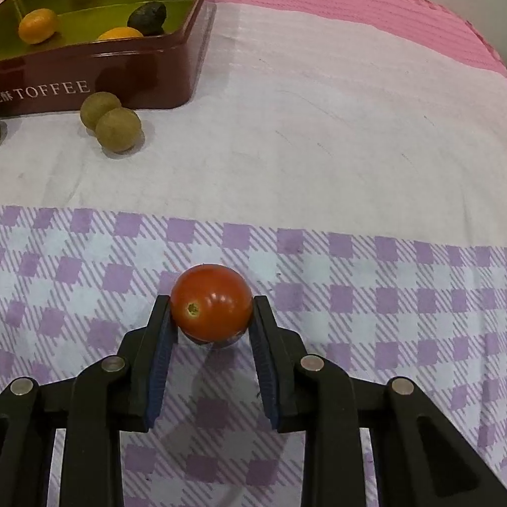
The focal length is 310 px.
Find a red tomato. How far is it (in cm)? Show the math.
Position in the image: (212, 302)
Edges: (170, 304), (252, 304)
Size in pixels = 252 - 170 = 82 px
Real size ≈ 2.9 cm
Depth = focal length × real size / size in pixels = 310 × 2.9 / 82 = 11.0 cm
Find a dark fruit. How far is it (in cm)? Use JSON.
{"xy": [147, 18], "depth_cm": 20.6}
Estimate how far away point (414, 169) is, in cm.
16.1
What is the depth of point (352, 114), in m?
0.180
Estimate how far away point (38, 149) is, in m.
0.172
